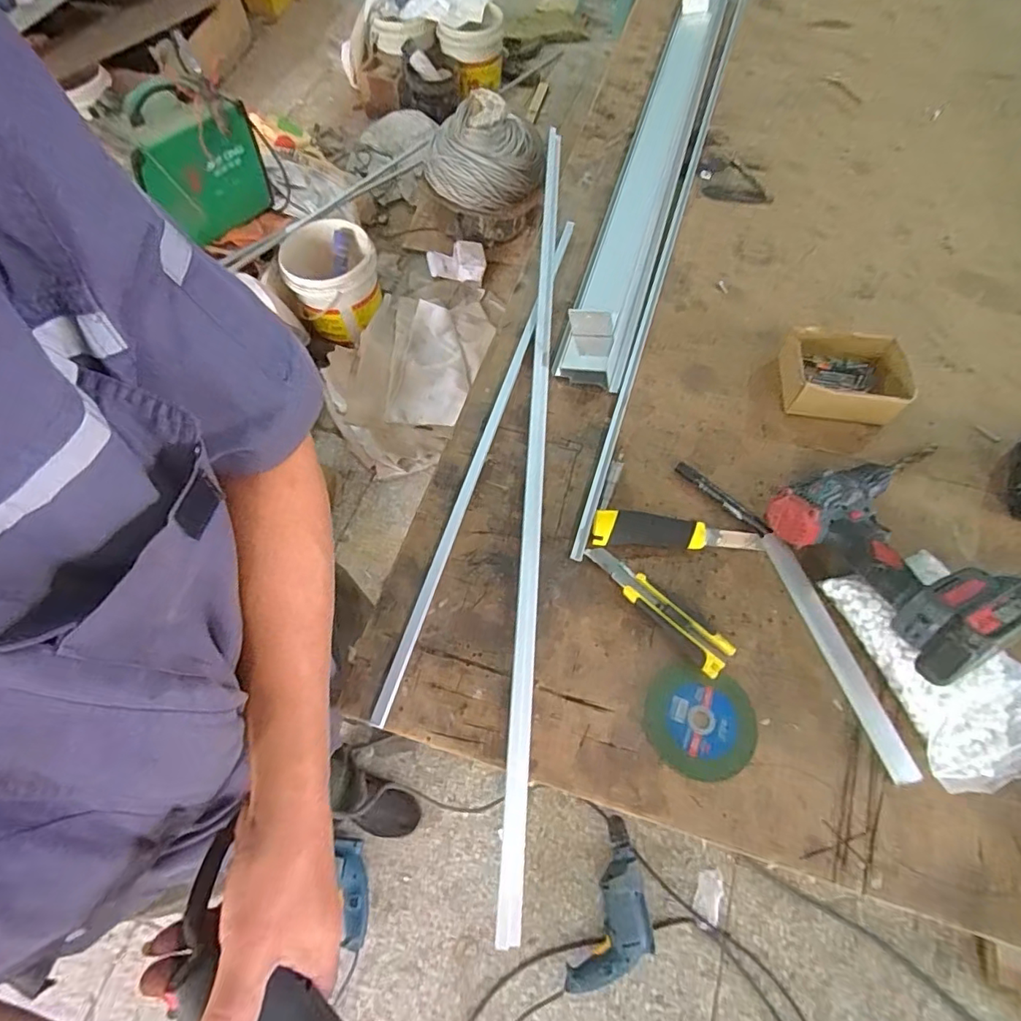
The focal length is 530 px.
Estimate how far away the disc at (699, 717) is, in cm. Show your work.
Edge pixels: (699, 673), (700, 782)
Physical size across the view ≈ 10.4 cm
Size in the image = sqrt((700 - 699)^2 + (782 - 673)^2) = 109 px
Depth = focal length * physical size / size in the image = 530 * 10.4 / 109 = 50.6 cm
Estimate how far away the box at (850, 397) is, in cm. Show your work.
Edge pixels: (777, 369), (915, 385)
Physical size across the view ≈ 17.4 cm
Size in the image = sqrt((915 - 777)^2 + (385 - 369)^2) = 139 px
Depth = focal length * physical size / size in the image = 530 * 17.4 / 139 = 66.3 cm
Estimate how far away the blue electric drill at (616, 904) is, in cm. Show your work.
Edge pixels: (620, 817), (571, 994)
Physical size across the view ≈ 37.8 cm
Size in the image = sqrt((620 - 571)^2 + (994 - 817)^2) = 184 px
Depth = focal length * physical size / size in the image = 530 * 37.8 / 184 = 108.9 cm
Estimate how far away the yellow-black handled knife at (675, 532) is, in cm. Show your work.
Edge pixels: (590, 527), (762, 540)
Physical size across the view ≈ 18.9 cm
Size in the image = sqrt((762 - 590)^2 + (540 - 527)^2) = 172 px
Depth = focal length * physical size / size in the image = 530 * 18.9 / 172 = 58.2 cm
